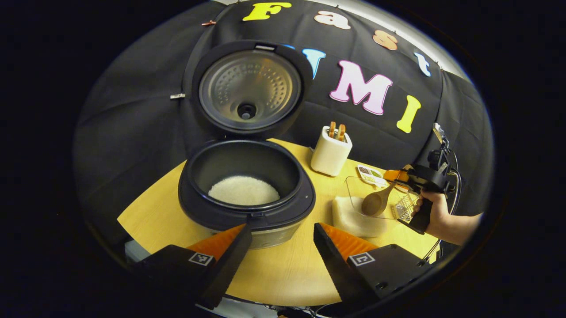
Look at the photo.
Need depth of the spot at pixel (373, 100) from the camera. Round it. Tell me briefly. Approximately 62 cm.
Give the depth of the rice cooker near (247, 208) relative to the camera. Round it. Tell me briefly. The camera is 17 cm from the rice cooker near (247, 208).
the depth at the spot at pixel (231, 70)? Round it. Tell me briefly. 19 cm.
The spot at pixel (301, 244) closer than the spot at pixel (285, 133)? Yes.
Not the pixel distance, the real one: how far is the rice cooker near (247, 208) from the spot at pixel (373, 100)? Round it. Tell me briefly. Best guess: 87 cm.
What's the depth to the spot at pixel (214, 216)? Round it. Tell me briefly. Maybe 15 cm.
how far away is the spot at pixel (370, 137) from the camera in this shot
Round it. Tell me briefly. 73 cm or so.
